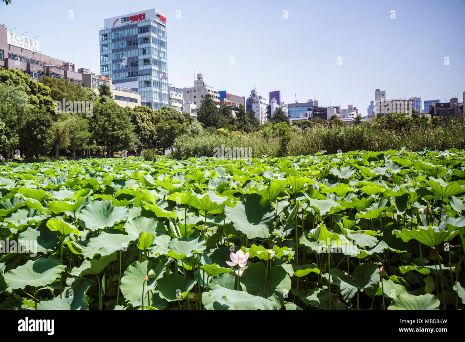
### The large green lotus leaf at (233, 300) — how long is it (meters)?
0.54

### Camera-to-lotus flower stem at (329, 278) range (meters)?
2.56

